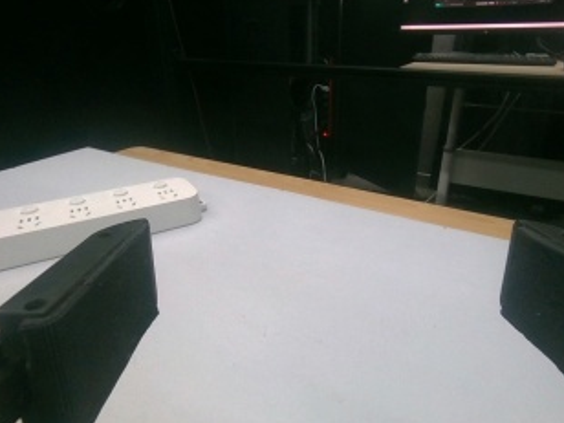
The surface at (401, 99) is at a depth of 198.2 centimeters.
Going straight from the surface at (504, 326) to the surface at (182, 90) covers 152.3 centimeters.
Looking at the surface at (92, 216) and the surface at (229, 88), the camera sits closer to the surface at (92, 216).
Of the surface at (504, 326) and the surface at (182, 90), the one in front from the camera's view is the surface at (504, 326).
